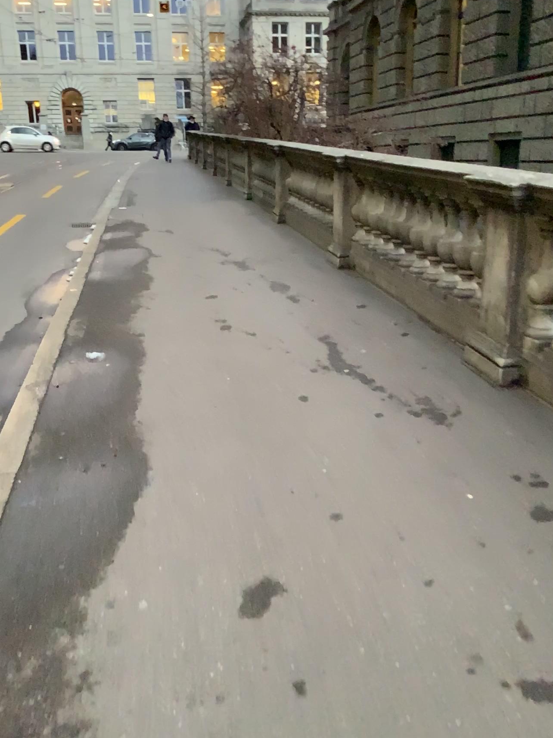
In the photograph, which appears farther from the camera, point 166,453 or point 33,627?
point 166,453

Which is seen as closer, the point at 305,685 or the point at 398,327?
the point at 305,685

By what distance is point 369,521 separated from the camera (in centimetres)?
255

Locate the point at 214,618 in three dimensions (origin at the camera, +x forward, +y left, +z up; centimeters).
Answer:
(210, 19, -75)

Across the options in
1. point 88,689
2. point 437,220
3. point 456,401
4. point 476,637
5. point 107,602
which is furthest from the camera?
point 437,220

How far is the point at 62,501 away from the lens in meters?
2.75

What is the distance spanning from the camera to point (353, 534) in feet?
8.15

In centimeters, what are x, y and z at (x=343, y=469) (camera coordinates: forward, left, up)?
(291, -28, -42)

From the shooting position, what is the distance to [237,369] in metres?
4.03

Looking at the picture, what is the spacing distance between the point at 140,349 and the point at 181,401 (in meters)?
0.91

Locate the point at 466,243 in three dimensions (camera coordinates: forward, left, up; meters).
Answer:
(4.15, -1.16, 0.77)

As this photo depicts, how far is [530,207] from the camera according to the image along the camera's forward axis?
3412mm

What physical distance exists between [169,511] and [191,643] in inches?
28.3

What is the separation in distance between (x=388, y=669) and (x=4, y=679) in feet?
3.43

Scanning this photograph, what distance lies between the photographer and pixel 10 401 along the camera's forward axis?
12.7 feet

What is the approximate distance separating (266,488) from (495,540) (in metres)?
0.90

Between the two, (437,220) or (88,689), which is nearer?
(88,689)

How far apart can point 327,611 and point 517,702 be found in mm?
585

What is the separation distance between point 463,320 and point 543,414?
0.93 meters

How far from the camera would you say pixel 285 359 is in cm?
415

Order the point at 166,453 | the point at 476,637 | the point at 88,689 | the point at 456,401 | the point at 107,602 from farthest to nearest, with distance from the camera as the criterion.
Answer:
the point at 456,401
the point at 166,453
the point at 107,602
the point at 476,637
the point at 88,689

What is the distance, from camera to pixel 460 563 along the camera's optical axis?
2.30m

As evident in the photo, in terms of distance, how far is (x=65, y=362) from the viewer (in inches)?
168
